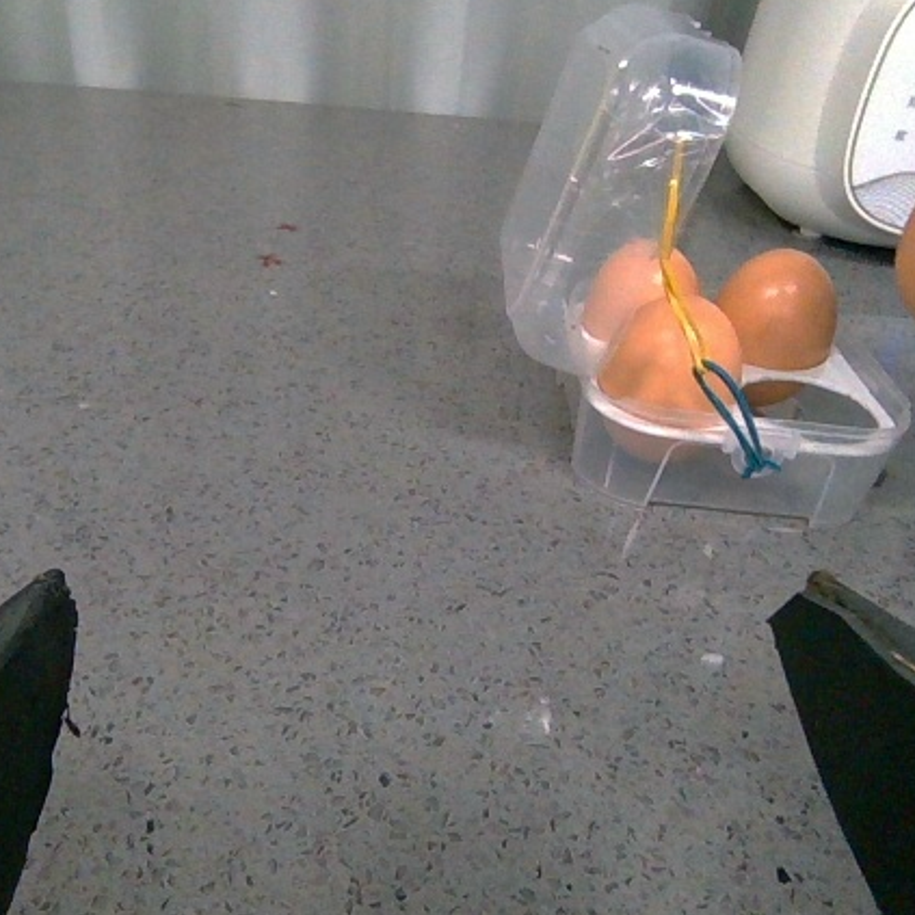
Prompt: Would moving the gripper ahead by 6.4 cm carry its fingertips past the box at x=730, y=461?
Response: no

Prompt: gripper close to the box at x=730, y=461: should it move right or left to back off?
Response: left

